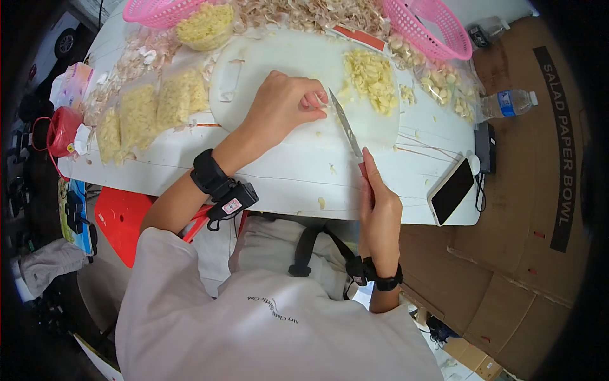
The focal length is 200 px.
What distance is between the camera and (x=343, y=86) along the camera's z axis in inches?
10.85

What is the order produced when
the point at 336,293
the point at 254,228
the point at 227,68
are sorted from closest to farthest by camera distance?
the point at 227,68 < the point at 336,293 < the point at 254,228

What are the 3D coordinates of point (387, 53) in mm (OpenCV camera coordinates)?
(169, -265, 278)

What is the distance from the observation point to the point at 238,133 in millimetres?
212

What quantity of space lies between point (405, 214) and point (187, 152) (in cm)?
38.4

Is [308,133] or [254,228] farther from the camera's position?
[254,228]

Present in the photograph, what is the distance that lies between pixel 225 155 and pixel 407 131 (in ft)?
0.998

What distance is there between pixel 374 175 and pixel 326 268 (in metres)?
0.210

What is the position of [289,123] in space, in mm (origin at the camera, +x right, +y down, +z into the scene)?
(-12, -80, 225)

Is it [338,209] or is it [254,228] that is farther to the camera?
[254,228]

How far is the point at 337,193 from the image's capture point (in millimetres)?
297

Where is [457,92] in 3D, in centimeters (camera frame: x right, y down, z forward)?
(36.6, -22.6, 29.3)

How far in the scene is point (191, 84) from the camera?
21.6 cm

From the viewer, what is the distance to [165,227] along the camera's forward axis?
0.235m

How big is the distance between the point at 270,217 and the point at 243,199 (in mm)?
180

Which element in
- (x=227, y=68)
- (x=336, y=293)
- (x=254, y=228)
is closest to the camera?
(x=227, y=68)

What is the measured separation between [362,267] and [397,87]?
327 millimetres

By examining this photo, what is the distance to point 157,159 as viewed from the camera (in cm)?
25.4

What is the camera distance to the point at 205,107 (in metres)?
0.248

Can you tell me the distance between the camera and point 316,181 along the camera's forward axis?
0.948 feet

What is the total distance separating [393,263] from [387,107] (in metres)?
0.253

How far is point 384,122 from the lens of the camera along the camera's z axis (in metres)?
0.292
